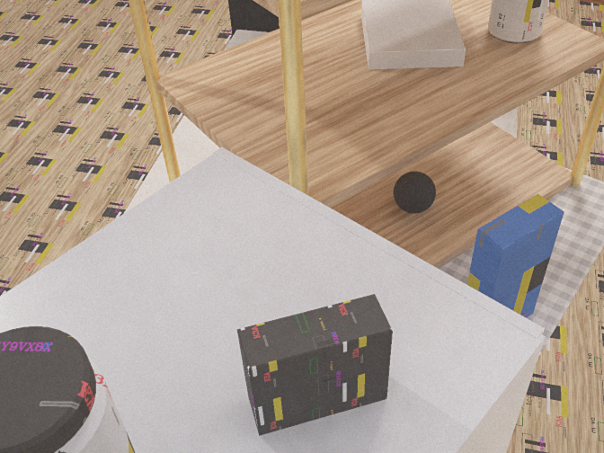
For my depth test, please say which of the box at (x=516, y=254) and the ball at (x=414, y=192) is the farther object. ball
Find the difference in distance from the camera, the point at (x=366, y=119) versus the point at (x=80, y=382). In cm, please. A rough figure will do. 48
Give an estimate of the distance between the point at (x=80, y=382) and the ball at (x=414, y=192). In cm, please. A rough figure will do. 68
How far into the scene is the point at (x=459, y=155), counting from the camera (cm)? A rough figure will do. 104
Range to the point at (x=566, y=177) (cm)? A rough figure will do. 99
camera to the point at (x=457, y=204) distance pls
In cm, please. A rough figure will do. 96
